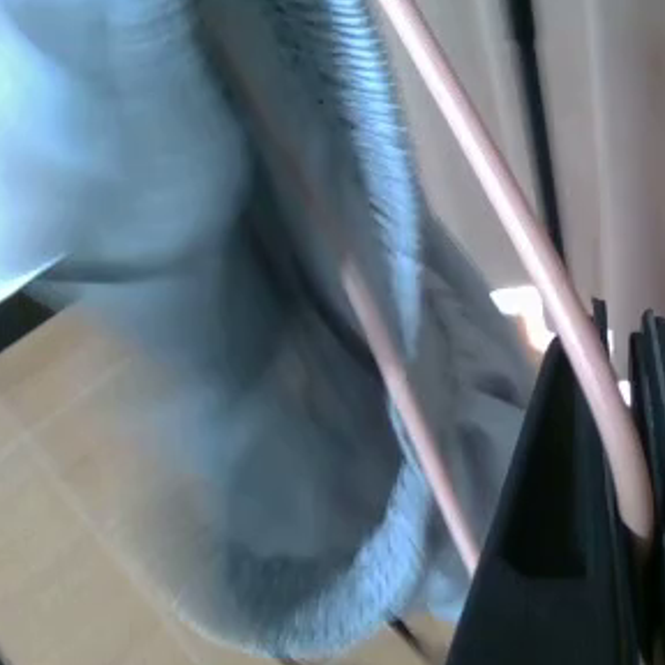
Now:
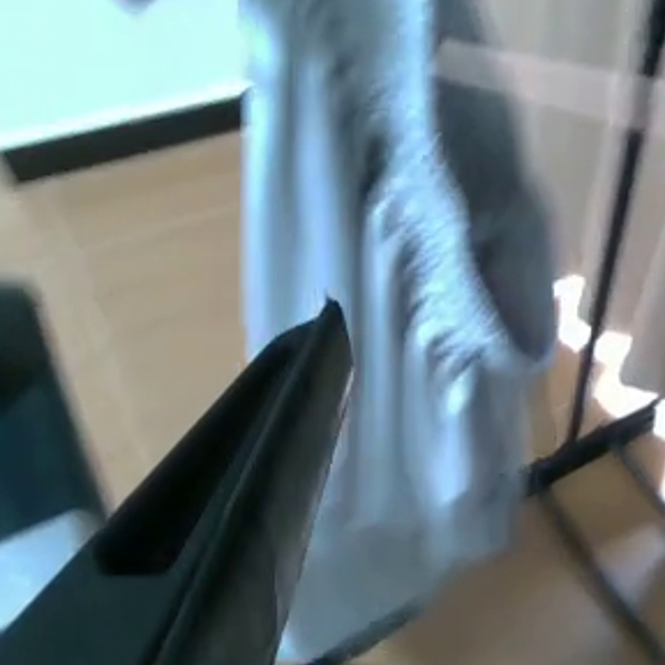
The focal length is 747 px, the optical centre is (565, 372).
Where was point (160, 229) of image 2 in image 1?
[104, 380]
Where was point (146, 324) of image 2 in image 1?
[125, 483]
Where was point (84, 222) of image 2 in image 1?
[26, 401]
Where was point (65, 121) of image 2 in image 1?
out of view
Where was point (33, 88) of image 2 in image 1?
out of view
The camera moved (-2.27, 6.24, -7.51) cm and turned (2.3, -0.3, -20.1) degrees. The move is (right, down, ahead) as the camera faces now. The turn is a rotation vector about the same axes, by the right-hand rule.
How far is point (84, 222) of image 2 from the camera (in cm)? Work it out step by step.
In image 1: (26, 401)
Lens distortion: too large to triangulate
Estimated depth ≈ 162.5 cm
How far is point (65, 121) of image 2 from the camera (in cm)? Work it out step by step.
In image 1: out of view, so can't triangulate
Estimated depth ≈ 173.6 cm
